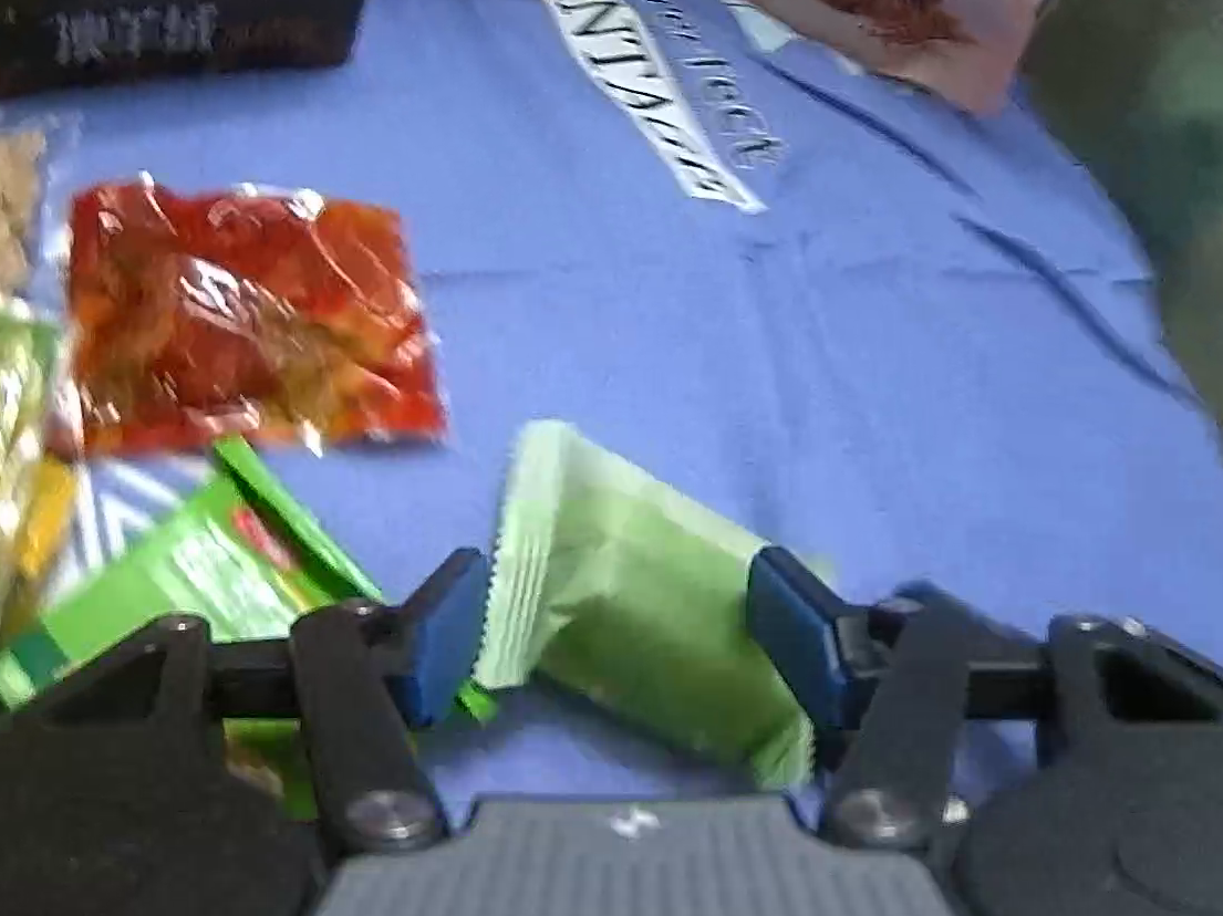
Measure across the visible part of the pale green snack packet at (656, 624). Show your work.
Actual span ~ 4.1 cm
Endpoints: (624, 717), (699, 506)
Apparent span = sqrt((699 - 624)**2 + (717 - 506)**2) = 224 px
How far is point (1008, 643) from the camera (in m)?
0.088
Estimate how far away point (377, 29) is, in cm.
25.9
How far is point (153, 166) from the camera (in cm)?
18.1
